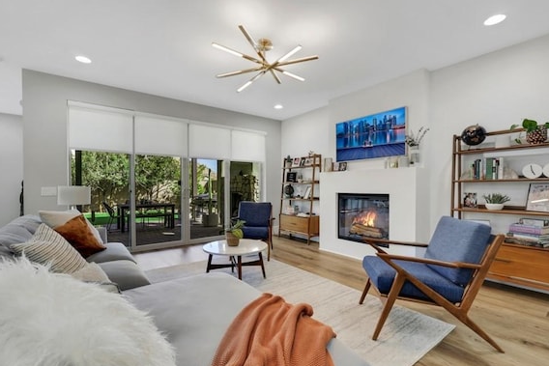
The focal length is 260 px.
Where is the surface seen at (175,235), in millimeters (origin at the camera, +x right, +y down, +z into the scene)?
(-1989, 1054, 5170)

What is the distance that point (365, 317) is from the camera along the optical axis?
228cm

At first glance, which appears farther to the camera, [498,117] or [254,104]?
[254,104]

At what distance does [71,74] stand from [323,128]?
4.34 m

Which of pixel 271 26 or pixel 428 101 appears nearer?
pixel 271 26

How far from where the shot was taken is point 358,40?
293cm

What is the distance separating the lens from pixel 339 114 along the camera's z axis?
4700mm

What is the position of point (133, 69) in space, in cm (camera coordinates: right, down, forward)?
(-196, -159, 365)

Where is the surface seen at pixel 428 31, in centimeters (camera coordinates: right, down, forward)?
(161, -158, 277)

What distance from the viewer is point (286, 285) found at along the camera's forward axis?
9.85 feet

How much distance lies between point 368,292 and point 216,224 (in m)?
3.83

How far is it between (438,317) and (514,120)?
2.45 m

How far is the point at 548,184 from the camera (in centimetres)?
278

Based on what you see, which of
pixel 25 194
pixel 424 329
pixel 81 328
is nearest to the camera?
pixel 81 328

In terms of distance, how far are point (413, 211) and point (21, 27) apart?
4.96 meters

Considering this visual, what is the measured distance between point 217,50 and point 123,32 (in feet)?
3.29

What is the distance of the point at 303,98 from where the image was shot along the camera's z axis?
16.1 ft

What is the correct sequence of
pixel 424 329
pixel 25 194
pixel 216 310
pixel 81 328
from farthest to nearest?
1. pixel 25 194
2. pixel 424 329
3. pixel 216 310
4. pixel 81 328

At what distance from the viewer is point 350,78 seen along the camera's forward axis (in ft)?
13.0

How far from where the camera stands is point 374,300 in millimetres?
2581

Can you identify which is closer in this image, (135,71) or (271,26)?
(271,26)

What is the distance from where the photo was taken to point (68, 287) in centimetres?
76

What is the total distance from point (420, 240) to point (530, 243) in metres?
1.09
